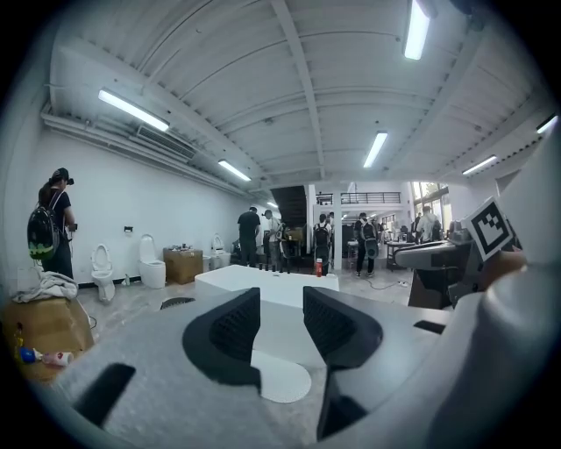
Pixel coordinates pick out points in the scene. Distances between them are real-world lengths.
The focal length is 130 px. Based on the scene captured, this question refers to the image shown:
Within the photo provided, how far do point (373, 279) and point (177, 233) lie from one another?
4834 millimetres

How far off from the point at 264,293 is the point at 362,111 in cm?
273.3

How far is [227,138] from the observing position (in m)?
2.248

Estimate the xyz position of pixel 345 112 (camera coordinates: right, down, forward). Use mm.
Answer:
(997, -1712, 1570)

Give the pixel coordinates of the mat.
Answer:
(278, 379)

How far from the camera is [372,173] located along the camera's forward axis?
343.7 cm

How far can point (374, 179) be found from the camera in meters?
3.416

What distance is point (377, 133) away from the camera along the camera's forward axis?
1.570 metres

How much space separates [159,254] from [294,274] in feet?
9.859

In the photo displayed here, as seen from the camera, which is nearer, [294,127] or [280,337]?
[280,337]

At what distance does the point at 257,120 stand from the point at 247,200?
4.164m

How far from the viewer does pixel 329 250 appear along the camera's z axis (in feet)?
9.368

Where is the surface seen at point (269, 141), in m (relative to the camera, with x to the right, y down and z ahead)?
(-0.236, -1.674, 2.452)

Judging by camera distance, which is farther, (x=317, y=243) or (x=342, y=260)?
(x=342, y=260)

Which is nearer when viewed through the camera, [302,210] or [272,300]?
[272,300]

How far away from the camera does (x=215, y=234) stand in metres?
3.943

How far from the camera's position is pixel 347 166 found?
3.344 metres

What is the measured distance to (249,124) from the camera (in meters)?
1.932
